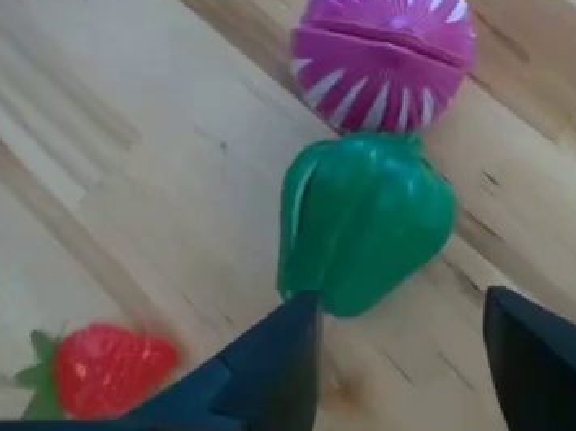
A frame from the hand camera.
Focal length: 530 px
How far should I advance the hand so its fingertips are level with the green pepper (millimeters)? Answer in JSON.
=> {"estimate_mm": 36}
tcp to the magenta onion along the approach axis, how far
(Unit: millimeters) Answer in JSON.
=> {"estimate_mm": 55}
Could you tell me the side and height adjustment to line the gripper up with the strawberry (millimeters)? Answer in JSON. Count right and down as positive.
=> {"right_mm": -87, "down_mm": 44}
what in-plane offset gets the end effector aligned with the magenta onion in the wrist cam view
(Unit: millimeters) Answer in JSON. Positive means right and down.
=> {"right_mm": -5, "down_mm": -50}
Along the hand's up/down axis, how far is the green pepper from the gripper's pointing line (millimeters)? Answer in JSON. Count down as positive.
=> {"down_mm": -5}
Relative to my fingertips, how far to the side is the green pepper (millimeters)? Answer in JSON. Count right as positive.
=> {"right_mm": -10}
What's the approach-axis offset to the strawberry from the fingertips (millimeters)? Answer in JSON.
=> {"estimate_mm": 41}
